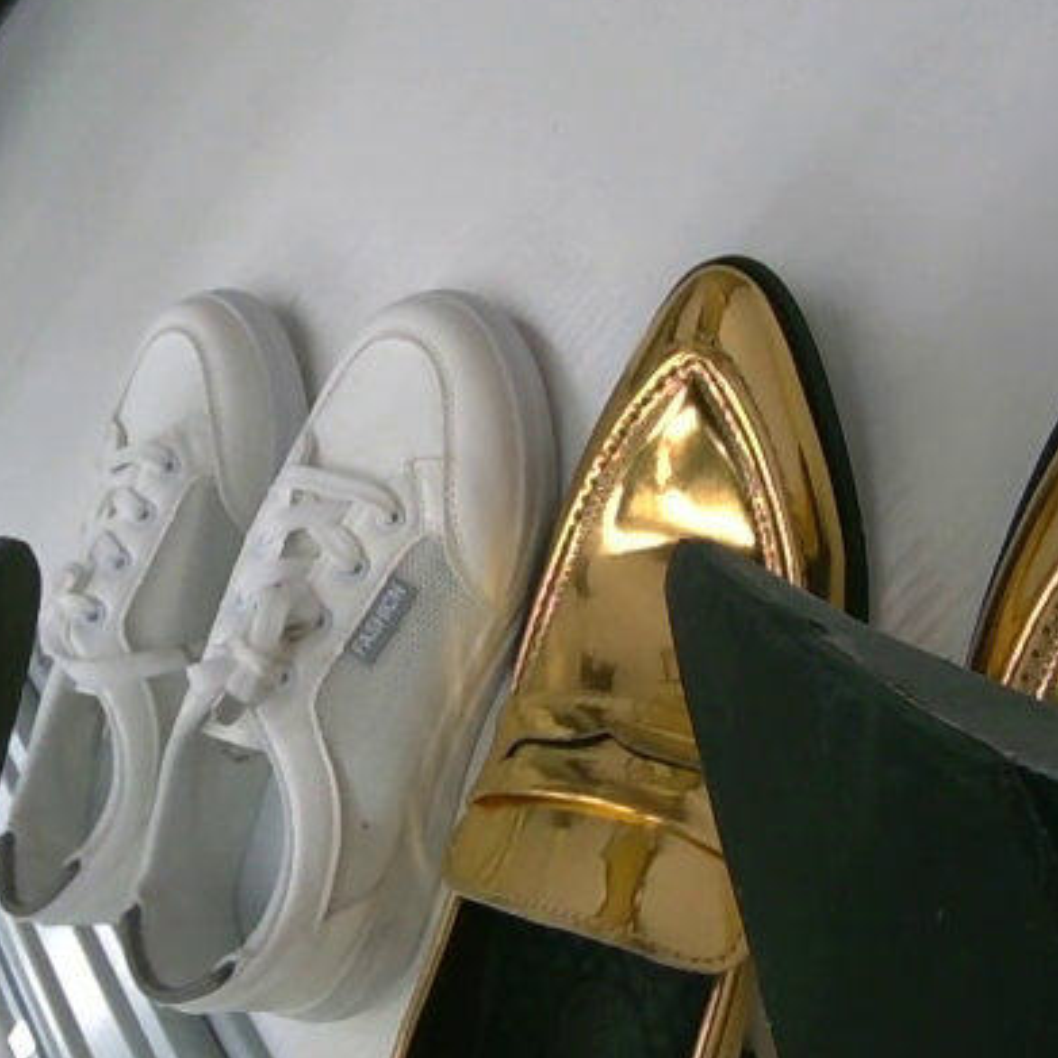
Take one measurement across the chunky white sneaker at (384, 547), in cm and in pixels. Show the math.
Real span ≈ 22.8 cm
Edge pixels: (244, 1010), (462, 295)
Span in the image = sqrt((462 - 244)^2 + (1010 - 295)^2) = 747 px
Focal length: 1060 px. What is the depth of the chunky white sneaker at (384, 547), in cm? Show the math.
Depth = focal length * real span / span in the image = 1060 * 22.8 / 747 = 32.4 cm
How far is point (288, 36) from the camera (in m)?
0.478
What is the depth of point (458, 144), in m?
0.407
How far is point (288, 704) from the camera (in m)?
0.313
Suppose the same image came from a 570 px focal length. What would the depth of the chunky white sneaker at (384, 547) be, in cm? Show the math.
Depth = focal length * real span / span in the image = 570 * 22.8 / 747 = 17.4 cm
